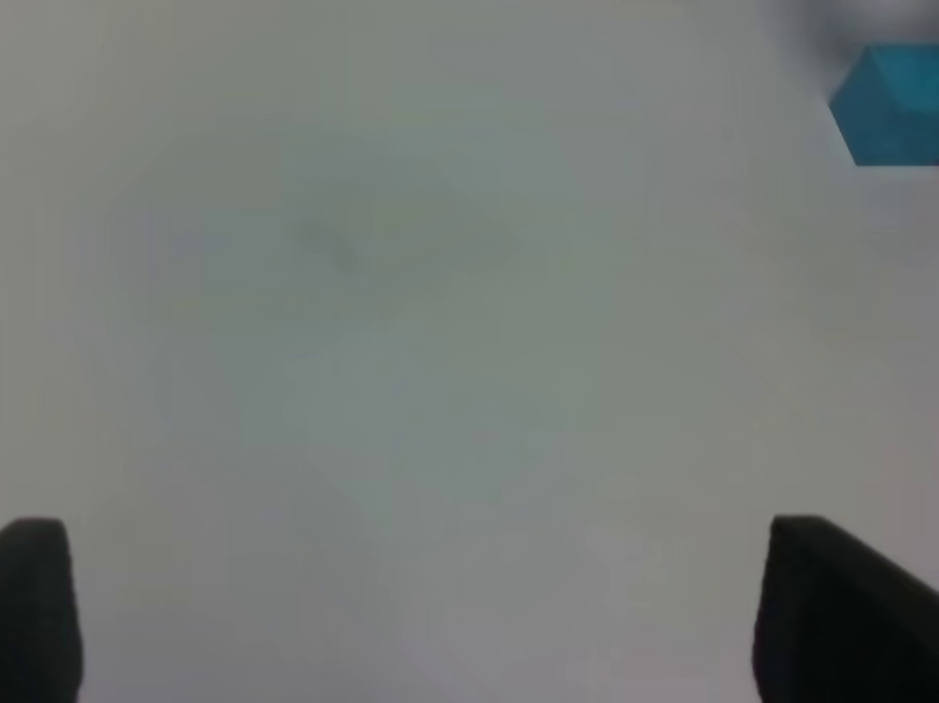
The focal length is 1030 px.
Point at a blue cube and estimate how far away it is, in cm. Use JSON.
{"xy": [883, 105], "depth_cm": 45.2}
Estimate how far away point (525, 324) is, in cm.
40.4
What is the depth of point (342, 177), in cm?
44.0
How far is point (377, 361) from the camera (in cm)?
38.7
